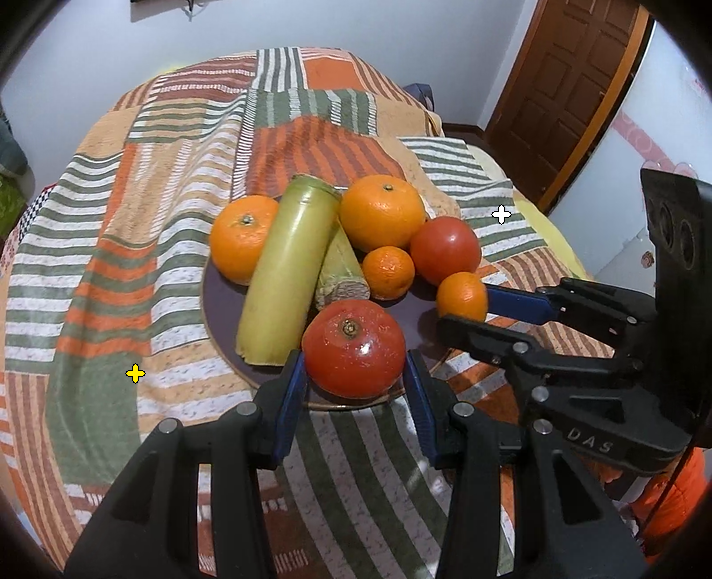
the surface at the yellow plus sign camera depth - 13.3 cm
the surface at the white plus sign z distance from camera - 29.6 cm
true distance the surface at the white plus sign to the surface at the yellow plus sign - 39.5 cm
